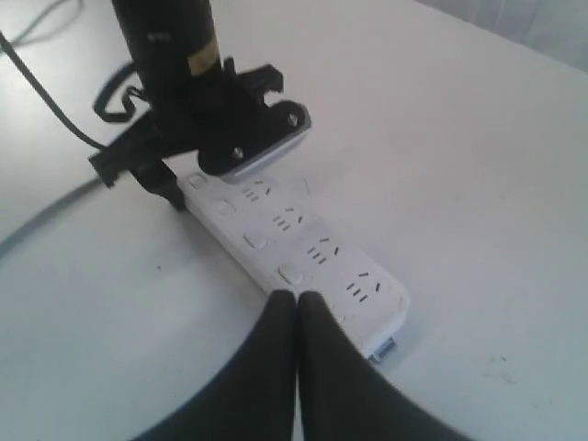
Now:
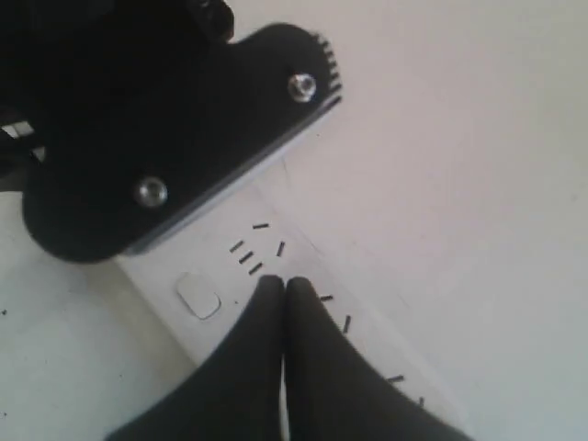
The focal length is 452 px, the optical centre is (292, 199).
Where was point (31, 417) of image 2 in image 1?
[171, 295]
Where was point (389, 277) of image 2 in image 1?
[366, 233]
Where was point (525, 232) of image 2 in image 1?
[453, 210]
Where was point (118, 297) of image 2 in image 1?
[214, 244]
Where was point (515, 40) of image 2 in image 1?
[451, 111]
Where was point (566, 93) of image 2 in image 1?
[484, 137]
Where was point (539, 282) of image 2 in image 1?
[460, 235]
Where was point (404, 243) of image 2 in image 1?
[376, 217]
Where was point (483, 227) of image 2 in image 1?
[426, 208]
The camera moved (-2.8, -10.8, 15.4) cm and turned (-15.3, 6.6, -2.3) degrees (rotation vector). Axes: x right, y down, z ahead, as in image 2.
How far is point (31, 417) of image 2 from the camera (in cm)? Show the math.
In image 1: (171, 295)
Lens distortion: small
Corrected for the turn = (171, 295) rotated by (15.3, -6.6, 2.3) degrees = (114, 168)
Parallax in y = 168 − 417 = -249 px
Pixels from centre = 168 − 199 = -31 px
Depth = (focal length × move down − pixels from centre × move ahead) ÷ parallax = (452 × (-10.8) − (-31) × 15.4) ÷ (-249) = (-4881.6 − (-477.4)) ÷ (-249) = -4404.2 ÷ (-249) = 17.7 cm
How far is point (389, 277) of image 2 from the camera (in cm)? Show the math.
In image 1: (366, 233)
Lens distortion: small
Corrected for the turn = (366, 233) rotated by (15.3, -6.6, 2.3) degrees = (315, 113)
Parallax in y = 113 − 277 = -164 px
Pixels from centre = 113 − 199 = -86 px
Depth = (focal length × move down − pixels from centre × move ahead) ÷ parallax = (452 × (-10.8) − (-86) × 15.4) ÷ (-164) = (-4881.6 − (-1324.4)) ÷ (-164) = -3557.2 ÷ (-164) = 21.7 cm
